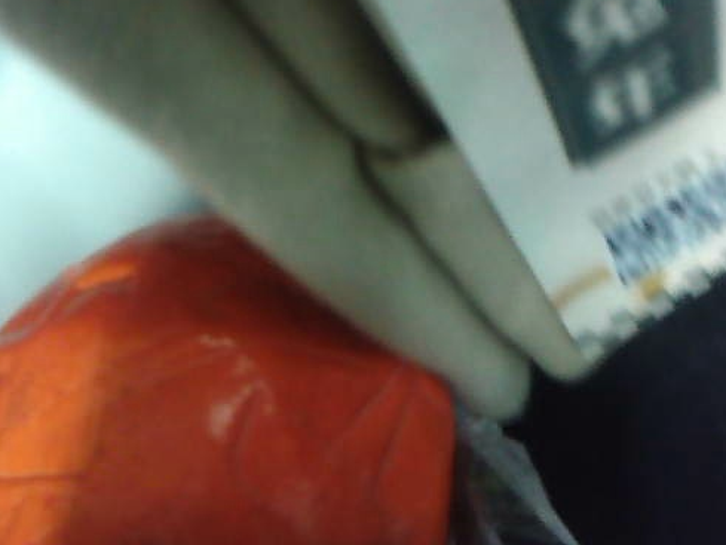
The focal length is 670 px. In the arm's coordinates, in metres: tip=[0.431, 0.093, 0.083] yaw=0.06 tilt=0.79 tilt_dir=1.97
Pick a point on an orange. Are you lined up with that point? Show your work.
Orange: pixel (202, 415)
Going straight down, the gripper lands at: (205, 450)
Error right in the image ~ 0.009 m
Error up in the image ~ 0.009 m
Image right, in the arm's axes = (cos(yaw), sin(yaw)) = (cos(0.06), sin(0.06)) = (0.998, 0.060)
Image up, in the arm's axes = (-sin(yaw), cos(yaw)) = (-0.060, 0.998)
Move = error right * image right + error up * image up = 0.009 * (0.998, 0.060) + 0.009 * (-0.060, 0.998) = (0.008, 0.010) m
New position = tip + move = (0.431, 0.093) + (0.008, 0.010) = (0.439, 0.103) m
Distance to move = sqrt(0.008**2 + 0.010**2) = 0.013 m
Lined up (within 0.02 m)? 0.013 < 0.02, so yes
